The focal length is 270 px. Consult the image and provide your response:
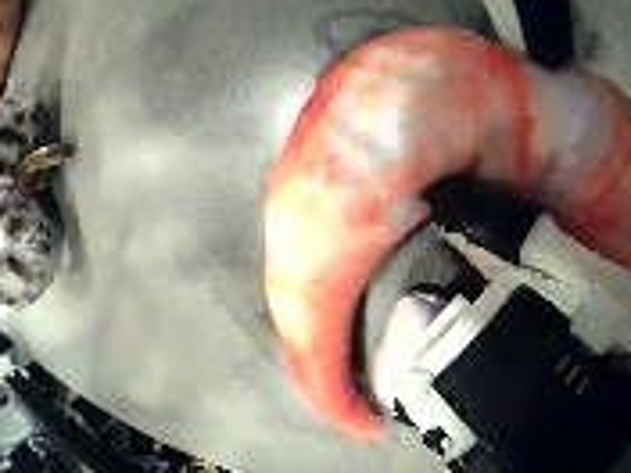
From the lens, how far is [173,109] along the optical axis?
4.04 inches

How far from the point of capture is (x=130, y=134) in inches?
4.40

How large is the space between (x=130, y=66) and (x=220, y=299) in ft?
0.405

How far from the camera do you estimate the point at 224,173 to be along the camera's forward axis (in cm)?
10.4

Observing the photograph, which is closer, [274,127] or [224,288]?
[274,127]

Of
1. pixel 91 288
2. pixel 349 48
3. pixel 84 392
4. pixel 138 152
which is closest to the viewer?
pixel 349 48

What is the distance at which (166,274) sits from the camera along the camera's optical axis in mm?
127

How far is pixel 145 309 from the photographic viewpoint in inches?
5.53

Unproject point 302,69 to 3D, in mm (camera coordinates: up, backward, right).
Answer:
(58, -86, -4)

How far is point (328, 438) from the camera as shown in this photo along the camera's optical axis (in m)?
0.127

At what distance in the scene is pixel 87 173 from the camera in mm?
127

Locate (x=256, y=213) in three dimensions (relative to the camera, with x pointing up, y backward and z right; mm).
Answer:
(9, -104, -23)

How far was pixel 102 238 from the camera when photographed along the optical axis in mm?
136

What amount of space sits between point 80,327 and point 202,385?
14.2 cm

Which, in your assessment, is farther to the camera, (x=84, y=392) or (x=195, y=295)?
(x=84, y=392)

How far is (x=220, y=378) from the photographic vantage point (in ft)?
0.449

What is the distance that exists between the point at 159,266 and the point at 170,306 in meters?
0.023

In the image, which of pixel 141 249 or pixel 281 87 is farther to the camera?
pixel 141 249

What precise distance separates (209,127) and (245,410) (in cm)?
15.3

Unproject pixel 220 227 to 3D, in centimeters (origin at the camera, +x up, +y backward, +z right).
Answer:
(0.4, -11.0, -4.0)

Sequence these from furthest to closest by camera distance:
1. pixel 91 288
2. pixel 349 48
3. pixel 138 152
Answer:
pixel 91 288 → pixel 138 152 → pixel 349 48

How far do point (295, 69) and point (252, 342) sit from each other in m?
0.117

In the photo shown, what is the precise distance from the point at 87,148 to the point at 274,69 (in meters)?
0.120
